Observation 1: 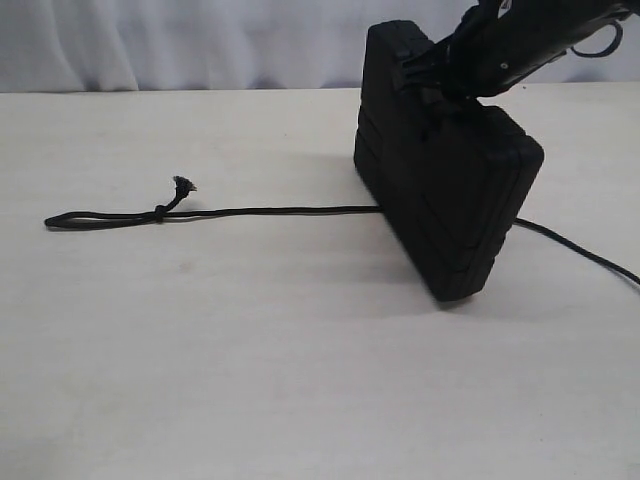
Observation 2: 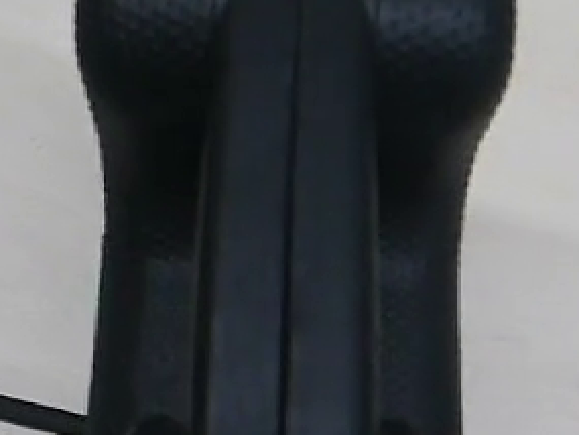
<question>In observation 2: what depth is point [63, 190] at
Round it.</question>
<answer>34 centimeters.</answer>
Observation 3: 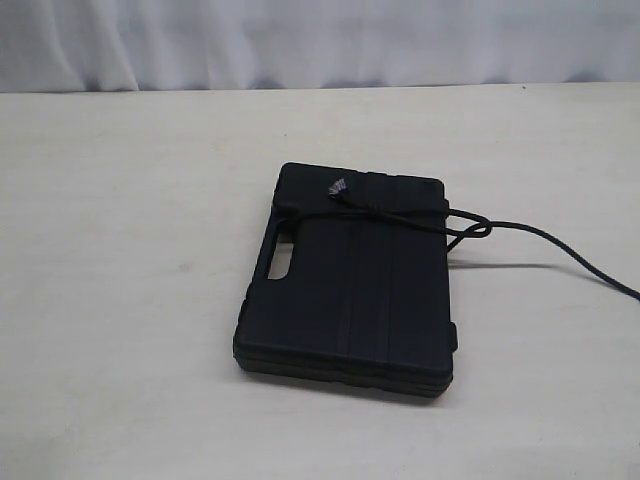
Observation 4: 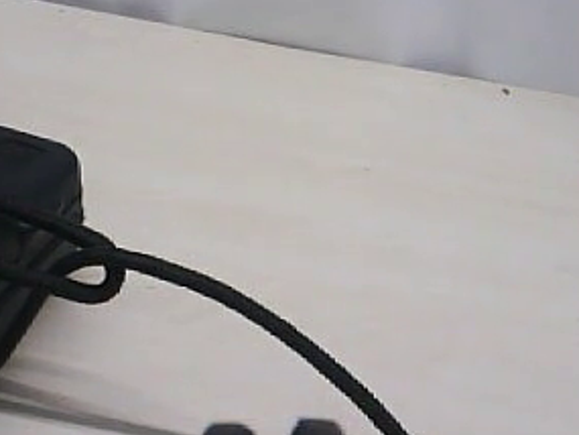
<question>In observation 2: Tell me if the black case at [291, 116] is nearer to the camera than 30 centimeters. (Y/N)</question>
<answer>Y.</answer>
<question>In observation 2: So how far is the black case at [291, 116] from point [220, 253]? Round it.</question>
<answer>2 centimeters.</answer>
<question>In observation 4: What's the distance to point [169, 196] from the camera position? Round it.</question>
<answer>51 centimeters.</answer>
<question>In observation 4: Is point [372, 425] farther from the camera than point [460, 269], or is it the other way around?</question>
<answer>Point [460, 269].</answer>
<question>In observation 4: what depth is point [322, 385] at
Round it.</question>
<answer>40 centimeters.</answer>
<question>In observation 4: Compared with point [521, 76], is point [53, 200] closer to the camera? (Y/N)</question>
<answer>Y.</answer>
